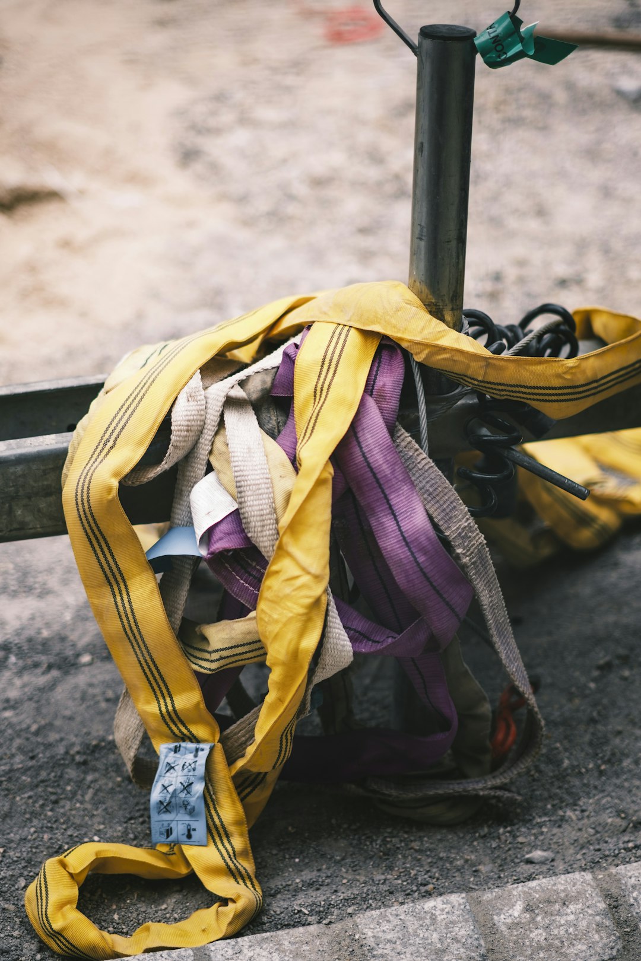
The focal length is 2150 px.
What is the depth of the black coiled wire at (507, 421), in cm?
277.0
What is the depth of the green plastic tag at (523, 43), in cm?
255.8
